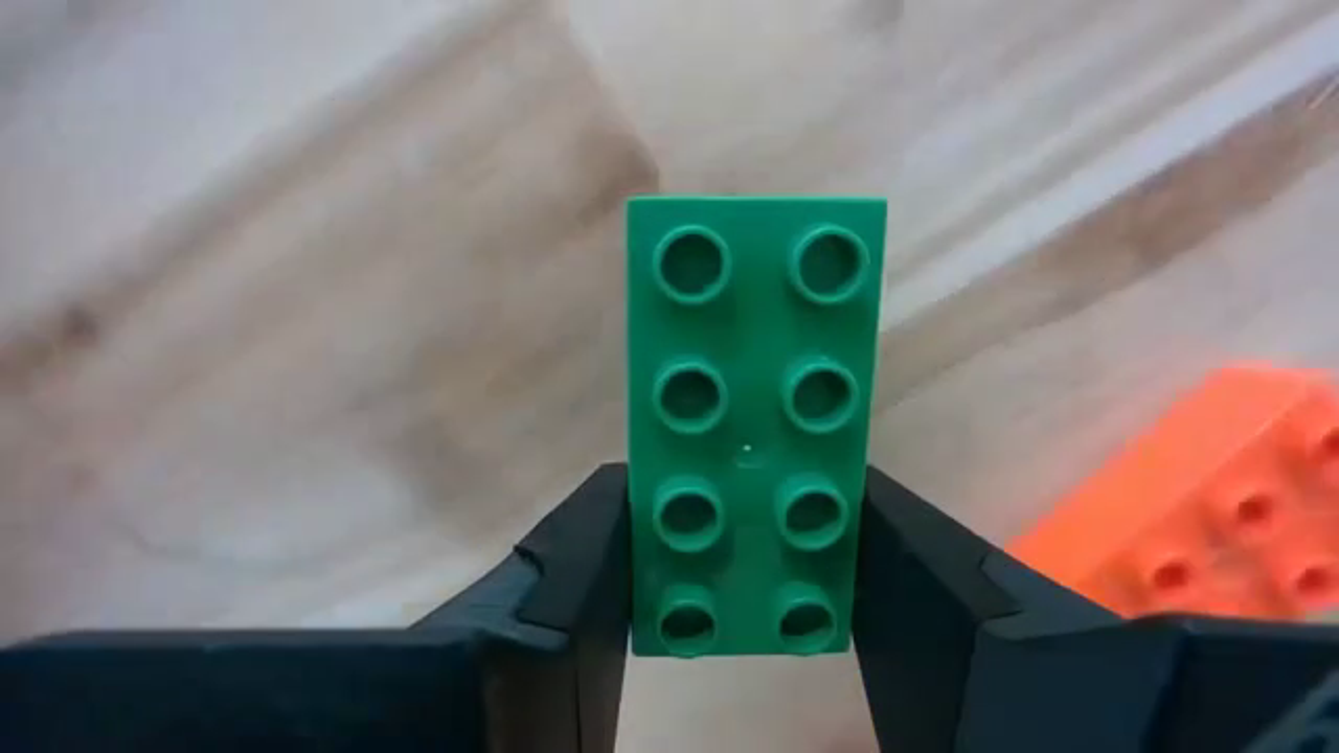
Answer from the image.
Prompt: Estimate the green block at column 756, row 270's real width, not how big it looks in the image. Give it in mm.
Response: 30 millimeters.

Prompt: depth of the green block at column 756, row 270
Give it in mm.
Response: 81 millimeters.

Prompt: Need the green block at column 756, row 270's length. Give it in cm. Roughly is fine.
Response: 6 centimeters.

